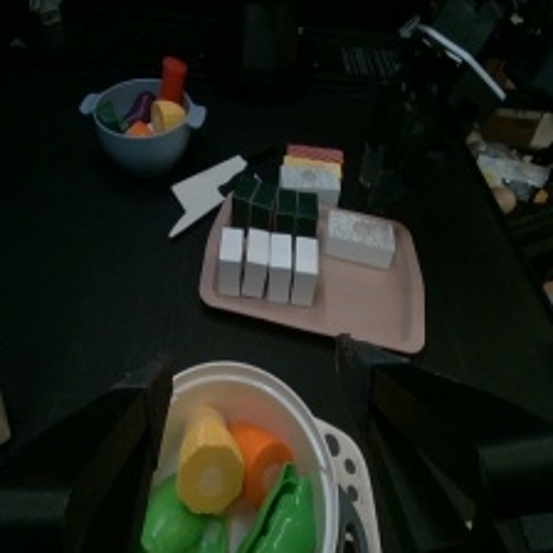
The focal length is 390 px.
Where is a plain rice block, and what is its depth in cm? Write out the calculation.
Location: (359, 238)
Edges: (327, 230), (394, 247)
Apparent span = sqrt((394 - 327)^2 + (247 - 230)^2) = 69 px
True span ≈ 7.7 cm
Distance = focal length * true span / apparent span = 390 * 7.7 / 69 = 43.5 cm
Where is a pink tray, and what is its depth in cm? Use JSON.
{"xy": [383, 309], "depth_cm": 42.3}
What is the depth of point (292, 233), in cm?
42.0
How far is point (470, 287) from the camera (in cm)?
45.1
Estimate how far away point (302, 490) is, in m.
0.248
